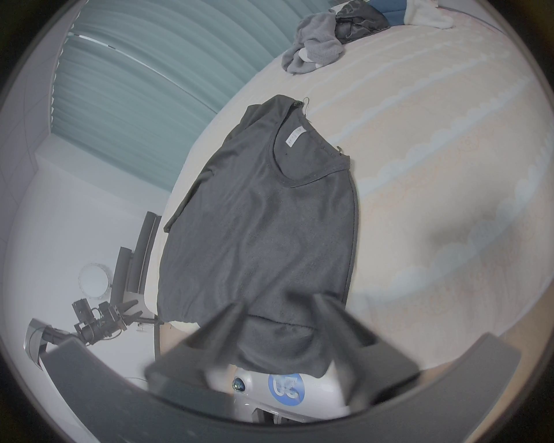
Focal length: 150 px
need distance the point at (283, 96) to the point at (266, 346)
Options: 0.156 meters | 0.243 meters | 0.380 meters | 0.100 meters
0.380 meters
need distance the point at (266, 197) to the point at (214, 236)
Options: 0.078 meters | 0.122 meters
0.122 meters
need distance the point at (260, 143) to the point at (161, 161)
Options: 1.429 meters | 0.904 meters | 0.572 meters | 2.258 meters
2.258 meters
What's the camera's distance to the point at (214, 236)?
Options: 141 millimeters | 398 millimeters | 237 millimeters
237 millimeters
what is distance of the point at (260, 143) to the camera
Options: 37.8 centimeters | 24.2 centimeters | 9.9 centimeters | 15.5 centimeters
24.2 centimeters
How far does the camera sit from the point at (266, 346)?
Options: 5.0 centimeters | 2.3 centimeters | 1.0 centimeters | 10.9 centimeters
10.9 centimeters
